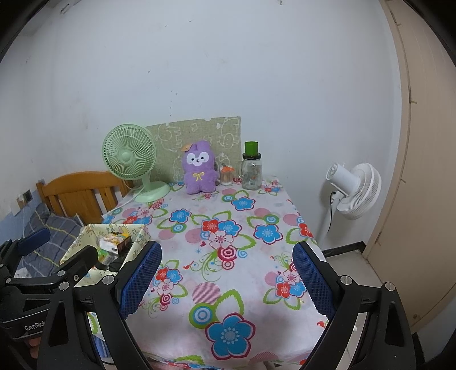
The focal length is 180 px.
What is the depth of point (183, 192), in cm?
72.2
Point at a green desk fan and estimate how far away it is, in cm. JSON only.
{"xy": [130, 158], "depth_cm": 53.2}
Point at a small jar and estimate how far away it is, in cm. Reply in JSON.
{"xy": [227, 175], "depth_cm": 73.4}
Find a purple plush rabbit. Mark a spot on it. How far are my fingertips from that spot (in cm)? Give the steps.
Where the fingertips would meet: pixel (228, 243), depth ≈ 12.9 cm
Purple plush rabbit: pixel (199, 169), depth ≈ 68.0 cm
Ahead = object depth - fingertip depth = 68.0 - 12.9 = 55.1 cm
Right of the fingertips ≈ -10.9 cm
Down from the fingertips ≈ -13.5 cm
Distance = √(ahead² + right² + down²) = √(55.1² + (-10.9)² + (-13.5)²) = 57.8 cm
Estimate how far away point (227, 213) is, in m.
0.565
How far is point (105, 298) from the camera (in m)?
0.052
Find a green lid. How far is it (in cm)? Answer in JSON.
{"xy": [252, 148], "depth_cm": 63.2}
